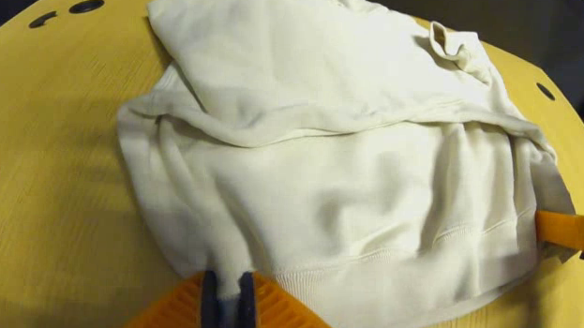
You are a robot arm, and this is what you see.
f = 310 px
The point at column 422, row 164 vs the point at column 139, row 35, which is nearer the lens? point at column 422, row 164
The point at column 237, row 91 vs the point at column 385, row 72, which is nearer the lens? point at column 237, row 91
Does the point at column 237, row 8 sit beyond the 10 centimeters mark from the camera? yes
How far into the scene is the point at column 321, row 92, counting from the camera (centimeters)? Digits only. 20.7
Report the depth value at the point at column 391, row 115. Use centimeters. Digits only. 20.7
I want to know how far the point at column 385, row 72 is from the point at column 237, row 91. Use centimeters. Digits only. 13.0
